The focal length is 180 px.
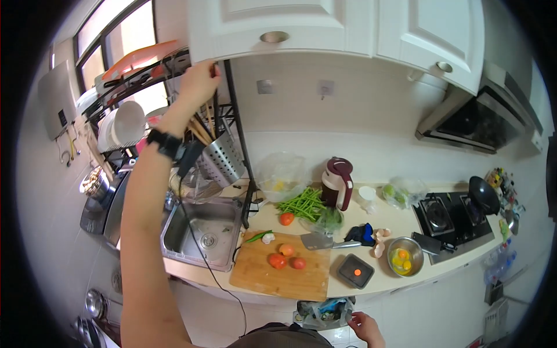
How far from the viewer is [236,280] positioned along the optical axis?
611 mm

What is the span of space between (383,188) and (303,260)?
57.0cm

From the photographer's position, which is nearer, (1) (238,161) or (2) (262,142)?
(1) (238,161)

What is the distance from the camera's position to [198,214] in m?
0.983

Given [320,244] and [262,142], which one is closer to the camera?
[320,244]

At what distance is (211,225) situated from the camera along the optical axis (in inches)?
39.46

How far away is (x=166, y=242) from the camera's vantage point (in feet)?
2.687

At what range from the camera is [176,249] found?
0.855 meters

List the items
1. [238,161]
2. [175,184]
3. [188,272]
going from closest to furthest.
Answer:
[238,161]
[188,272]
[175,184]

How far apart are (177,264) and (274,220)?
21.07 inches

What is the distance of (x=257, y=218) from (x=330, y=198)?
35.7 cm

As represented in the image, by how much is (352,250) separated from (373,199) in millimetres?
327

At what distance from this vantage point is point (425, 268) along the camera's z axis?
575mm

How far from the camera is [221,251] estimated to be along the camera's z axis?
83.2 centimetres

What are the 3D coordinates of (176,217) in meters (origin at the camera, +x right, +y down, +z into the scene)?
(-0.676, 0.238, 0.897)

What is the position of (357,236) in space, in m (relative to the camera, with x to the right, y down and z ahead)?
(0.304, 0.264, 0.727)

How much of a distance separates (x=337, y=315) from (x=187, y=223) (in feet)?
3.262

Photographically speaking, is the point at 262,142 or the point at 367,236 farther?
the point at 262,142

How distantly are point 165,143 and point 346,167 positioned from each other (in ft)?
2.217

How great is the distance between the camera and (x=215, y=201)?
3.121ft

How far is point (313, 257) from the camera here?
667 mm

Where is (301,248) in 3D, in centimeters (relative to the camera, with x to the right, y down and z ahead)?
(5.3, 29.4, 69.7)

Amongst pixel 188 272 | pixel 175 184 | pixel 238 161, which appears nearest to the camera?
pixel 238 161
